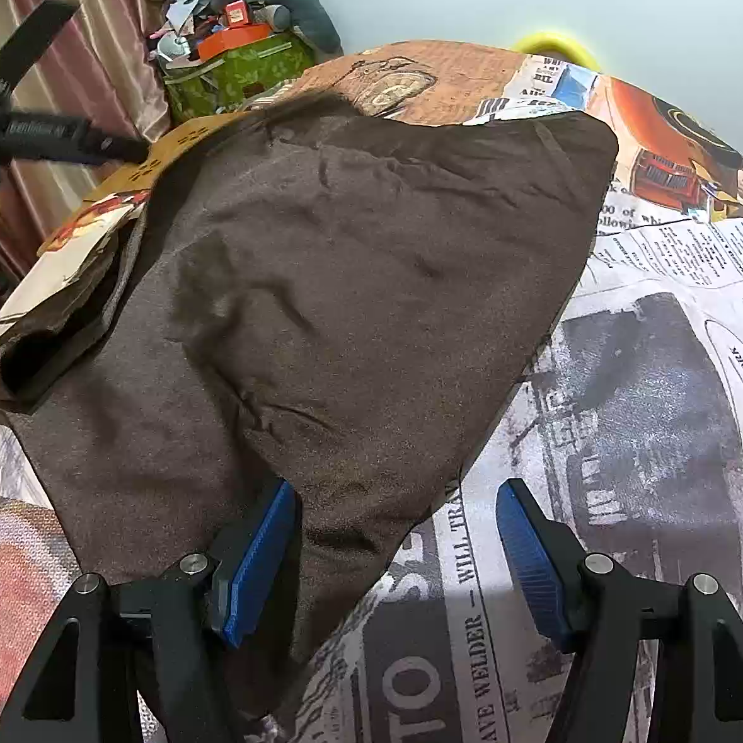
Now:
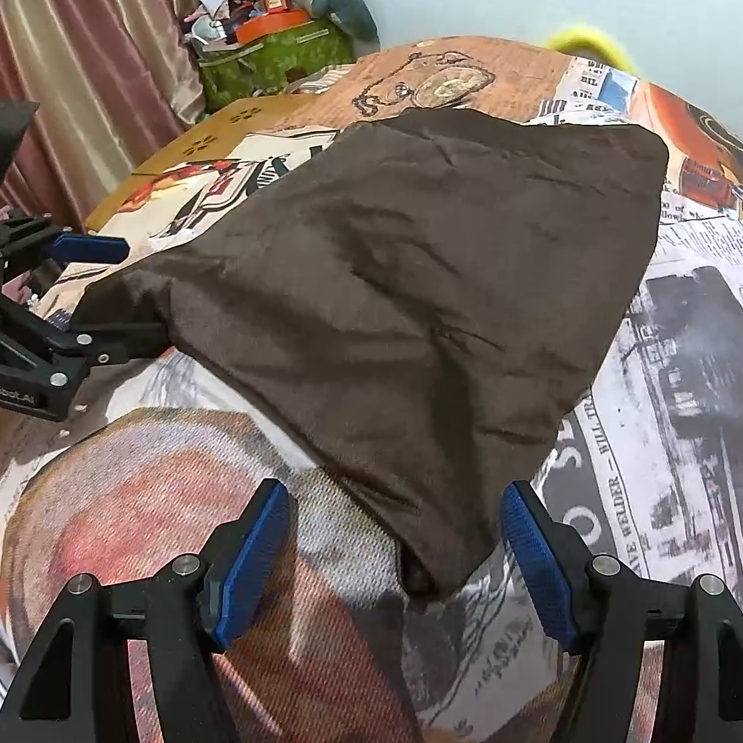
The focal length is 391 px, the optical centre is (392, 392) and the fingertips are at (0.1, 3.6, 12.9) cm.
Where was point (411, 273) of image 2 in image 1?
[250, 331]
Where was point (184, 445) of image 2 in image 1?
[7, 538]
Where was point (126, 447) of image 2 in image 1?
out of view
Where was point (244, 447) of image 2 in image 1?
[48, 547]
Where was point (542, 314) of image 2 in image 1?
[402, 380]
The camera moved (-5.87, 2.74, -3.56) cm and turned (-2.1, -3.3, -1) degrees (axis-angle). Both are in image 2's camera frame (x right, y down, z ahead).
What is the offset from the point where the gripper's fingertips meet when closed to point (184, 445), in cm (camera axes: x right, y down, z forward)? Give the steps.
Match in image 1: (7, 538)
Lens distortion: too large to triangulate
Estimated depth ≈ 12.2 cm
Right of the camera ≈ -7.3 cm
Down from the camera ≈ 1.8 cm
Offset = (right, down, depth) − fingertips = (-7.3, 1.8, 12.2) − (0.1, 3.6, 12.9) = (-7.4, -1.8, -0.7) cm
If I closed now, would that point be between the fingertips? no
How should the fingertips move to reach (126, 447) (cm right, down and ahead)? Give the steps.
Match in image 1: out of view, so can't triangulate
Estimated depth ≈ 12.0 cm
Right of the camera ≈ -9.9 cm
Down from the camera ≈ 2.1 cm
Offset = (right, down, depth) − fingertips = (-9.9, 2.1, 12.0) − (0.1, 3.6, 12.9) = (-10.0, -1.5, -0.9) cm
If I closed now, would that point be between the fingertips? no
